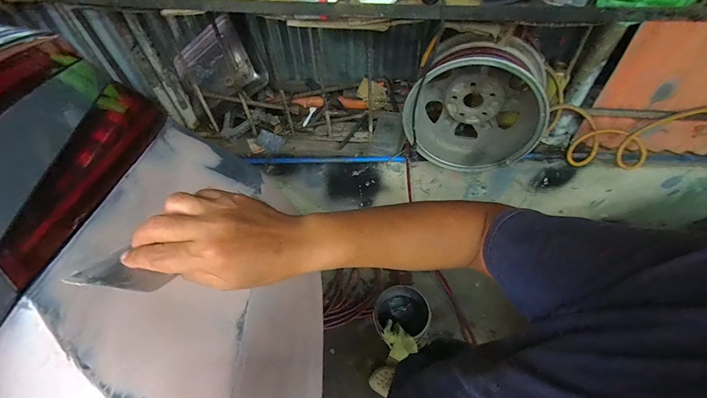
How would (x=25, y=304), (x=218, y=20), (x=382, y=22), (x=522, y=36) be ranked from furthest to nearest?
(x=218, y=20) → (x=522, y=36) → (x=382, y=22) → (x=25, y=304)

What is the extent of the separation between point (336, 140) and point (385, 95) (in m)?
0.265

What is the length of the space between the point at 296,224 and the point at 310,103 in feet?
3.712

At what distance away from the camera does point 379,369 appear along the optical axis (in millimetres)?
1415

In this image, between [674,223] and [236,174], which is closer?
[236,174]

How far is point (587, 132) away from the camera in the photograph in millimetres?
1158

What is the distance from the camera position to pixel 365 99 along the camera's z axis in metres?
1.249

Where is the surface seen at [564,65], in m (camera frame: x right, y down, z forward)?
(0.750, -0.473, 1.115)

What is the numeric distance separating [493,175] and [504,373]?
1.051 metres

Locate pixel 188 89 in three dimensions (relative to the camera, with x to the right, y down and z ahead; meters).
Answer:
(-0.648, -0.428, 1.232)

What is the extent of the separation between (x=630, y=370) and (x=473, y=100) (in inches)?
35.42

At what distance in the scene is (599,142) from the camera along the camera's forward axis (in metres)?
1.158

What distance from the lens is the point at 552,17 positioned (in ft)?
2.020

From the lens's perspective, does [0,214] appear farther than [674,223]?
No

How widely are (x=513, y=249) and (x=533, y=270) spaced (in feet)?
0.096

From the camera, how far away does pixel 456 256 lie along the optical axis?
38.4 centimetres

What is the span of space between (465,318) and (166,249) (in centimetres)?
154.1

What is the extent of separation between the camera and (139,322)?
327 mm

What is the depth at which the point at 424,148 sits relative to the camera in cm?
105.5

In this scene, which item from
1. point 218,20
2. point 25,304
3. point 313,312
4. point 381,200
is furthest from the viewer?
point 381,200

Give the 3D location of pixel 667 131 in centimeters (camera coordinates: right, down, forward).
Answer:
(108.2, -23.2, 108.3)

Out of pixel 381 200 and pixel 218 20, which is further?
pixel 381 200

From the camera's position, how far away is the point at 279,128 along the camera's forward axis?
4.188 ft
